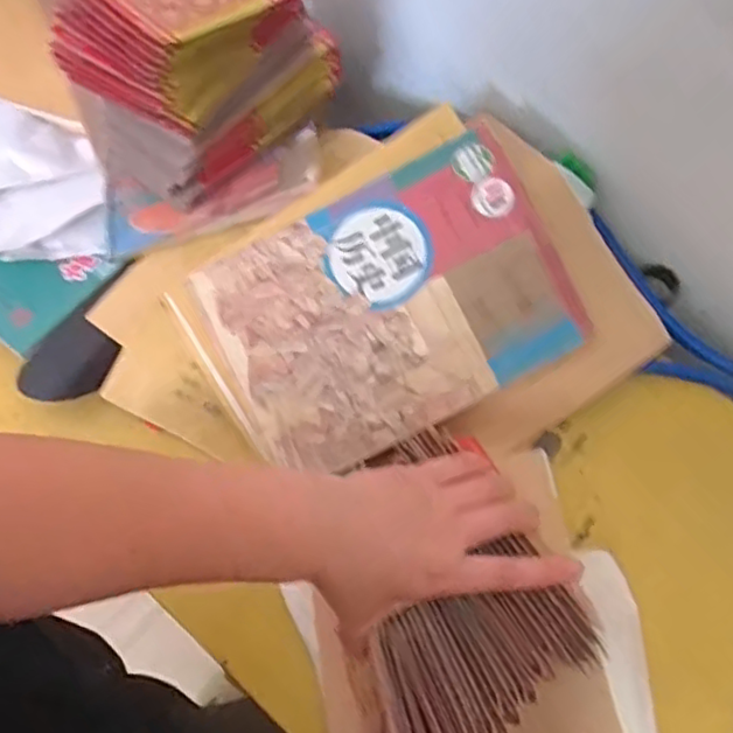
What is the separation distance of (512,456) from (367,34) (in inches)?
15.36

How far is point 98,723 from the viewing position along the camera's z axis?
1.605 feet

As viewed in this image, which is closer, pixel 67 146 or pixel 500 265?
pixel 500 265

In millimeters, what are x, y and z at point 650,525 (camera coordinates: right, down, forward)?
(211, 118, 542)

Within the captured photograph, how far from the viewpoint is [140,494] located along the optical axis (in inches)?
11.83

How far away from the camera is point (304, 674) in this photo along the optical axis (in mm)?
620

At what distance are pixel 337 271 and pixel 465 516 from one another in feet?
0.702

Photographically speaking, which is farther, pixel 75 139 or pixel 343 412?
pixel 75 139

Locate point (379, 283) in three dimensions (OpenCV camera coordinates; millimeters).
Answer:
(10, -62, 544)

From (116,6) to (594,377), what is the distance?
414 millimetres

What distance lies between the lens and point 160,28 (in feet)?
1.485

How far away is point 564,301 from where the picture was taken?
53.5cm

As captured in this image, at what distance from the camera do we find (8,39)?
2.095 ft

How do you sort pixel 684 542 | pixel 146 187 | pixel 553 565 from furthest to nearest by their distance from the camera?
pixel 146 187, pixel 684 542, pixel 553 565

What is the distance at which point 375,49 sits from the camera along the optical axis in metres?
0.664

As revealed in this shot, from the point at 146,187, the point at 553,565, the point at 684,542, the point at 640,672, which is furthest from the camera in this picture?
the point at 146,187

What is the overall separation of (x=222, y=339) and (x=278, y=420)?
7.7 centimetres

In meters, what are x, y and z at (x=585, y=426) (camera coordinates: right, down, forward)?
(0.168, 0.046, 0.558)

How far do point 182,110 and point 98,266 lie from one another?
0.643 ft

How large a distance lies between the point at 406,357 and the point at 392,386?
2.6cm

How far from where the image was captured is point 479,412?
538 mm

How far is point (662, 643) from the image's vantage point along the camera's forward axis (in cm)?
50.9

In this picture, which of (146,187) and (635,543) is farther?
(146,187)
